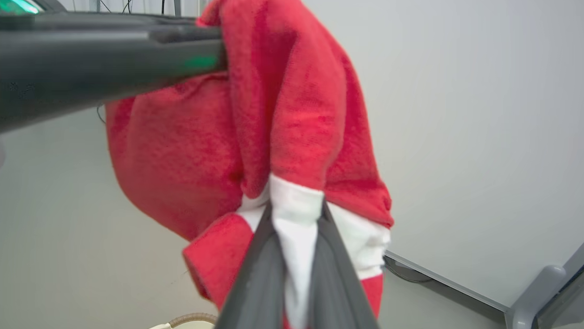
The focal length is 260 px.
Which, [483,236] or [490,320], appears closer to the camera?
[483,236]

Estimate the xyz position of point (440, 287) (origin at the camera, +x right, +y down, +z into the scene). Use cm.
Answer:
(43.1, 35.7, 71.5)

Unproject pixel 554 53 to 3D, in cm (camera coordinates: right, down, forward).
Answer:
(44.4, -18.9, 39.9)

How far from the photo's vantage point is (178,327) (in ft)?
1.322

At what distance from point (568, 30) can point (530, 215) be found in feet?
1.144

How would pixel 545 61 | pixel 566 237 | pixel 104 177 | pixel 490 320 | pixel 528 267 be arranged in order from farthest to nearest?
pixel 104 177
pixel 490 320
pixel 528 267
pixel 566 237
pixel 545 61

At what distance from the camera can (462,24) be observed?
455 mm

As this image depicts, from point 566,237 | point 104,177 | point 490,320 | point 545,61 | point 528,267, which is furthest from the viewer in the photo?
point 104,177

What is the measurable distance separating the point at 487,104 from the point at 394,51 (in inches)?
8.36

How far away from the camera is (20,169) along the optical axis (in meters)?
0.938

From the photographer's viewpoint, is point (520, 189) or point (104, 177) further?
point (104, 177)

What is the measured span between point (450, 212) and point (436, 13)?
42.8cm

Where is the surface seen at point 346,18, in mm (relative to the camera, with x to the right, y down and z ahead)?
(121, -323, 561)

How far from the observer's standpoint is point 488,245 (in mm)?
561

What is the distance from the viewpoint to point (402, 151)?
1.957ft

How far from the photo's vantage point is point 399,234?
67.3 cm

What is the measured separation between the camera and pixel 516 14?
1.341 feet

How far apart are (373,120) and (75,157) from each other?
46.40 inches

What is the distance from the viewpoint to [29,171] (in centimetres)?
93.0

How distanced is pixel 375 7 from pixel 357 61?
0.362ft

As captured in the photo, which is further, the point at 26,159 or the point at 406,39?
the point at 26,159

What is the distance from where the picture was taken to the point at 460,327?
610 mm

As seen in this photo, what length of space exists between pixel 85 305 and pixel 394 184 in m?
0.766
